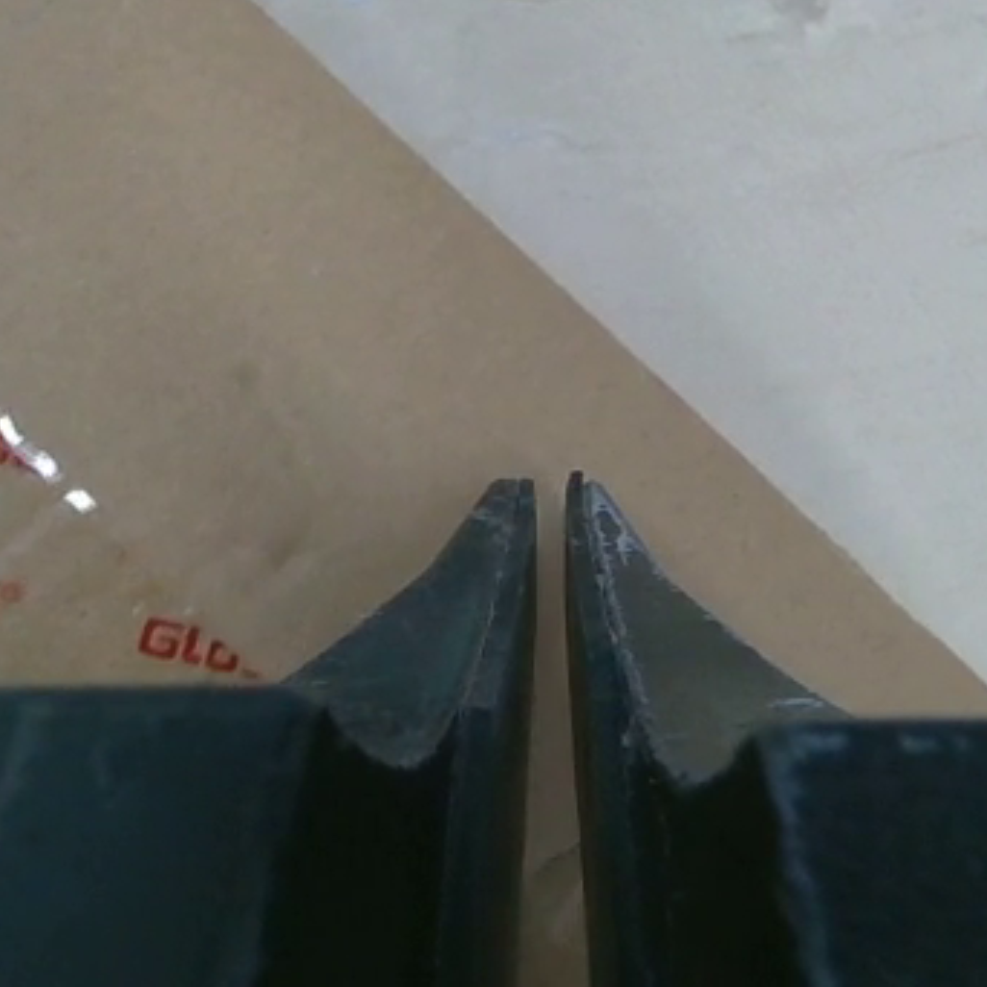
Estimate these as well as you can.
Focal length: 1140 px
Query: How far does the arm still need to advance before the fingertips are even with the taped box seen at (56, 347) in millimetres? A rough figure will do. Return JSON.
Result: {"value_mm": 16}
Query: Estimate how far the taped box seen at (56, 347) sits to the left or right of the gripper tips. Give it in millimetres. A rough figure will do. Return JSON. Use signs: + is right.
Result: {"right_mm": -65}
